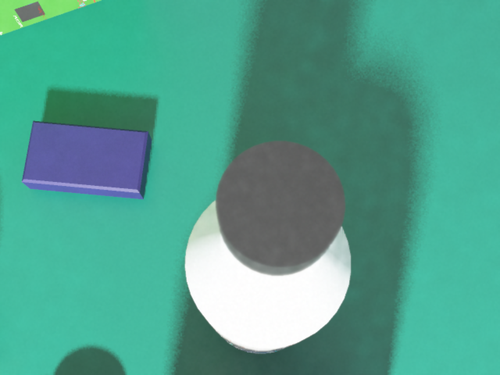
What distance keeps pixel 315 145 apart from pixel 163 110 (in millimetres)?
92

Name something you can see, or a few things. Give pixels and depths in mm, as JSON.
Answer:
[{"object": "block", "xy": [87, 159], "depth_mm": 384}]

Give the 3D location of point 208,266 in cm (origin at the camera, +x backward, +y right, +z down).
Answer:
(-22.3, -1.3, 2.5)

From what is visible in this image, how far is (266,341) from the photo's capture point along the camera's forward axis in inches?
9.38

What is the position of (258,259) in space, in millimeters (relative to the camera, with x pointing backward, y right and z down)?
(-156, 2, 16)

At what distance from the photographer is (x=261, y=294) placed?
0.208m

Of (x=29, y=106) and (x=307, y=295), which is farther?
(x=29, y=106)

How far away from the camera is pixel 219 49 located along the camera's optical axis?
1.380 feet

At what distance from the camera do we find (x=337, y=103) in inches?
16.22

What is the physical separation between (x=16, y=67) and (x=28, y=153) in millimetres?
65

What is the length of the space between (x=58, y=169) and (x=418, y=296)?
212 mm

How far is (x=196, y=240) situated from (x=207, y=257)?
18 mm

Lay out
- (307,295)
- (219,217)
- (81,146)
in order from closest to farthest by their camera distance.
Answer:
1. (219,217)
2. (307,295)
3. (81,146)

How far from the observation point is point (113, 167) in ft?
1.255

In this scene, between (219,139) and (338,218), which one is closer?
(338,218)

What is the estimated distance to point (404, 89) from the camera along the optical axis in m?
0.415

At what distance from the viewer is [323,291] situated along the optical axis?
22.3cm

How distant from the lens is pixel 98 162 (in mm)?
383
